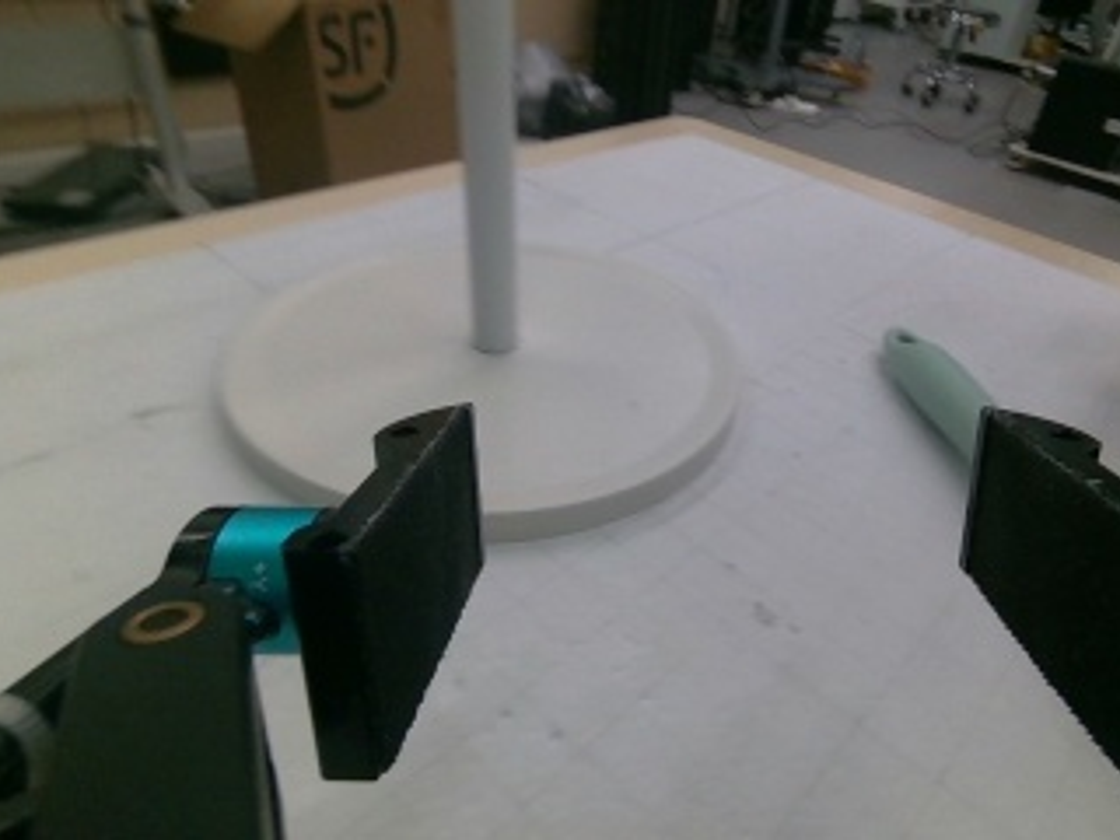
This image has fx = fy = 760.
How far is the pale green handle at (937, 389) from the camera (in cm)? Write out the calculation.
Actual size ≈ 2.4 cm
Endpoints: (917, 408), (961, 368)
Size in pixels = √((961 - 917)² + (408 - 368)²) = 59 px
Depth = focal length · actual size / size in pixels = 760 · 2.4 / 59 = 30.9 cm
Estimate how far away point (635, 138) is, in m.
0.622
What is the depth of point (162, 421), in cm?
27.6
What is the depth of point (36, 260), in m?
0.359
